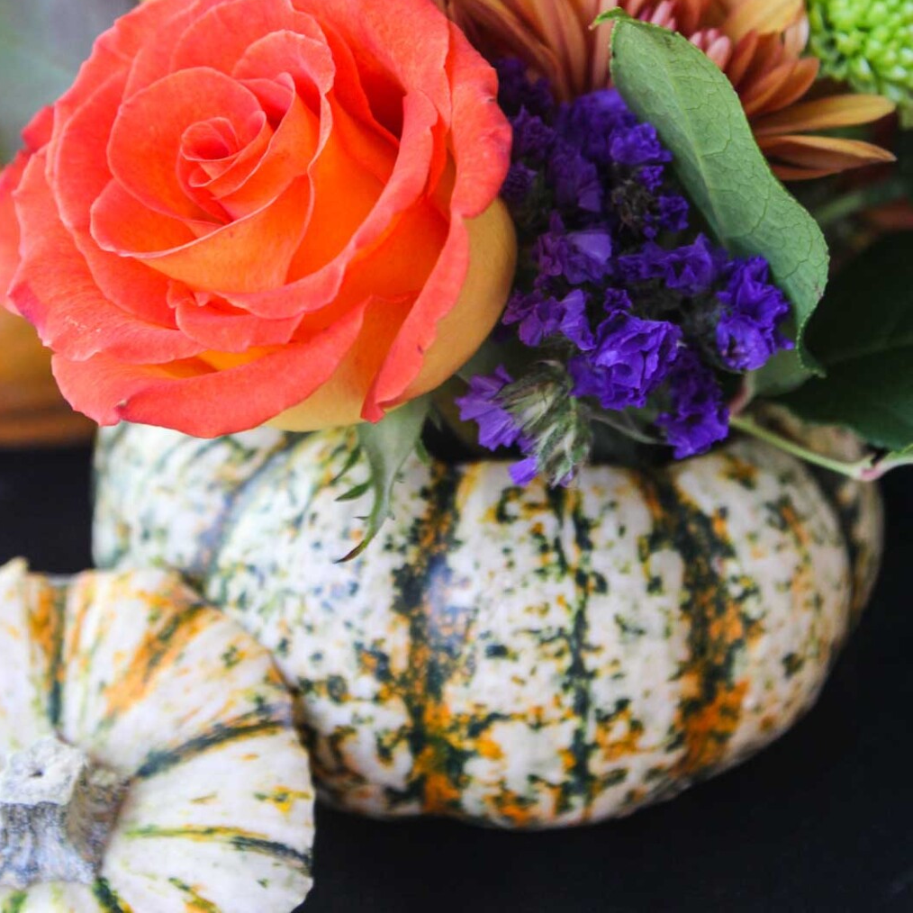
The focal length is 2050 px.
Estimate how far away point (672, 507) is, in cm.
31.1
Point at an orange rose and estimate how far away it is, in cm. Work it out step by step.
Location: (263, 200)
Endpoints: (40, 329), (492, 71)
Size in pixels = √((492 − 40)² + (329 − 71)²) = 520 px
Actual size ≈ 6.9 cm
Distance = focal length × actual size / size in pixels = 2050 × 6.9 / 520 = 27.2 cm
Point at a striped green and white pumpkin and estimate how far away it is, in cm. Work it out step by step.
Location: (512, 614)
Endpoints: (97, 554), (838, 642)
Size in pixels = √((838 − 97)² + (642 − 554)²) = 746 px
Actual size ≈ 11.1 cm
Distance = focal length × actual size / size in pixels = 2050 × 11.1 / 746 = 30.5 cm
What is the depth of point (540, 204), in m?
0.291
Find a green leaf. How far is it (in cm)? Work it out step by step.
Location: (718, 158)
Endpoints: (619, 12), (815, 368)
Size in pixels = √((815 − 619)² + (368 − 12)²) = 406 px
Actual size ≈ 5.5 cm
Distance = focal length × actual size / size in pixels = 2050 × 5.5 / 406 = 27.8 cm
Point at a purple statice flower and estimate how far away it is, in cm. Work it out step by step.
Location: (613, 290)
Endpoints: (580, 99), (680, 456)
Size in pixels = √((680 − 580)² + (456 − 99)²) = 371 px
Actual size ≈ 5.2 cm
Distance = focal length × actual size / size in pixels = 2050 × 5.2 / 371 = 28.7 cm
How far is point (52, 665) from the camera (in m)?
0.312
